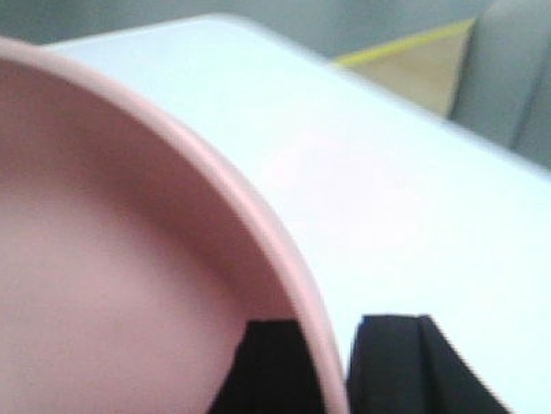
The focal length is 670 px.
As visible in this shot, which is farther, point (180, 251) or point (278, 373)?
point (180, 251)

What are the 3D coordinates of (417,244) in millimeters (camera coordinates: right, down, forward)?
(118, 31, 558)

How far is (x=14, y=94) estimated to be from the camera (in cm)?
12.7

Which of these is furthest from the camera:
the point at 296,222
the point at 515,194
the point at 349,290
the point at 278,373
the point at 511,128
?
the point at 511,128

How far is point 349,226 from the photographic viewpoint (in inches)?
22.12

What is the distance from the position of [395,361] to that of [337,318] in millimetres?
381

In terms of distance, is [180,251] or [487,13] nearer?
[180,251]

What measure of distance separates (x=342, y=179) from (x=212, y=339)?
1.530 ft

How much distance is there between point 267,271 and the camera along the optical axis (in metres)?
0.135

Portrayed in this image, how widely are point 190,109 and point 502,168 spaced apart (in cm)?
32.2

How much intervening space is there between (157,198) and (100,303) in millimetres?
35

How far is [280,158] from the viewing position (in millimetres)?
626

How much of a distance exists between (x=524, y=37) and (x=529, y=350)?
2.341ft

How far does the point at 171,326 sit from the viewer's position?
16.3 centimetres

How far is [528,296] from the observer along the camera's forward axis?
52.7 centimetres

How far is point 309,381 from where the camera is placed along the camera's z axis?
9.4 centimetres

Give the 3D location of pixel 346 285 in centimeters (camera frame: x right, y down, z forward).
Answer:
(5.3, 5.8, 50.3)

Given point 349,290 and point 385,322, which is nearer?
point 385,322

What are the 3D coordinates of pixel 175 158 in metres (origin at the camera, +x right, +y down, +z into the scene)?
(-0.018, -0.009, 0.126)

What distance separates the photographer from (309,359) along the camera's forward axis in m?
0.099

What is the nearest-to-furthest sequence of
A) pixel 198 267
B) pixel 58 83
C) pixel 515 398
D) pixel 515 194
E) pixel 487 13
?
1. pixel 58 83
2. pixel 198 267
3. pixel 515 398
4. pixel 515 194
5. pixel 487 13

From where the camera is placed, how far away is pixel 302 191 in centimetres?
59.0

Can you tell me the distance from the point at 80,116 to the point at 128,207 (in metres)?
0.029
